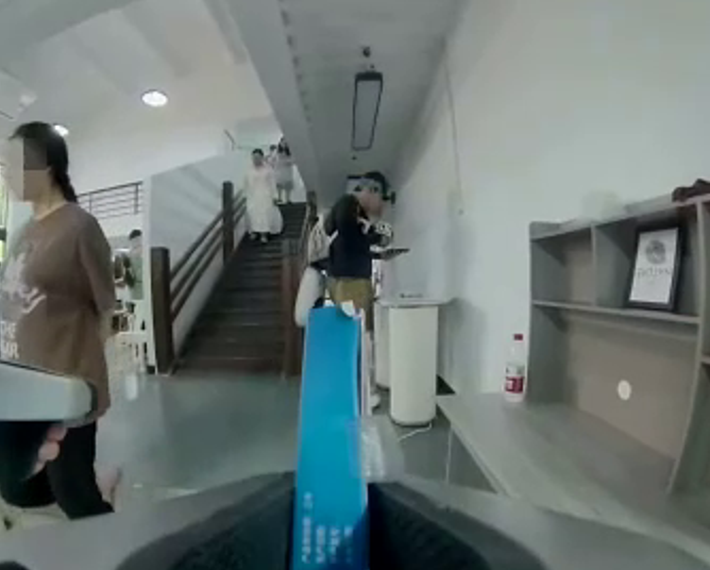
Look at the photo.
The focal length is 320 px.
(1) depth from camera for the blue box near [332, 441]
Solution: About 9.4 centimetres.
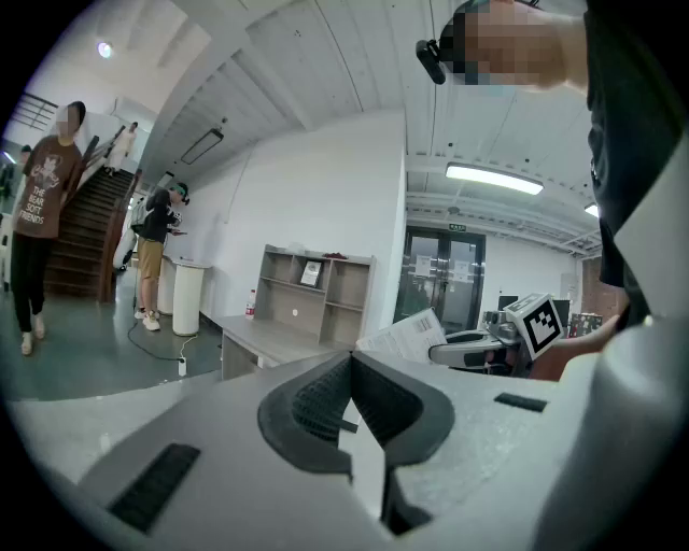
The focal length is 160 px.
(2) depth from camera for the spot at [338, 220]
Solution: About 119.0 centimetres.
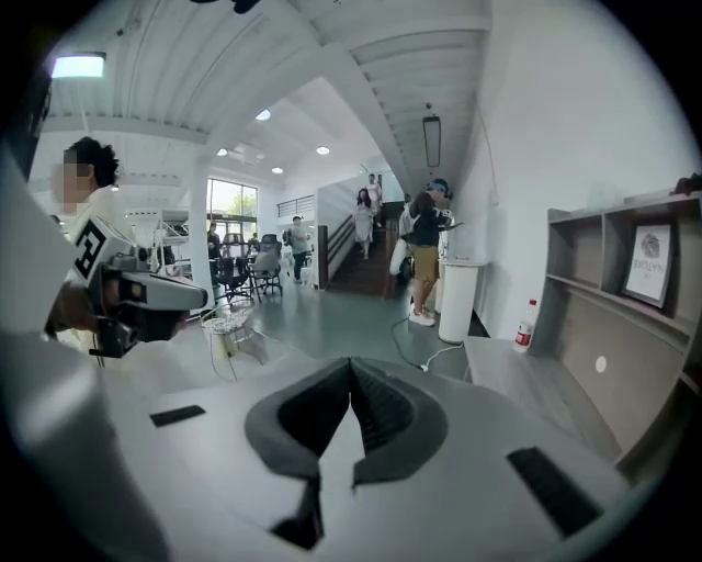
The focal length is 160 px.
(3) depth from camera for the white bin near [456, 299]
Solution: About 128.3 centimetres.
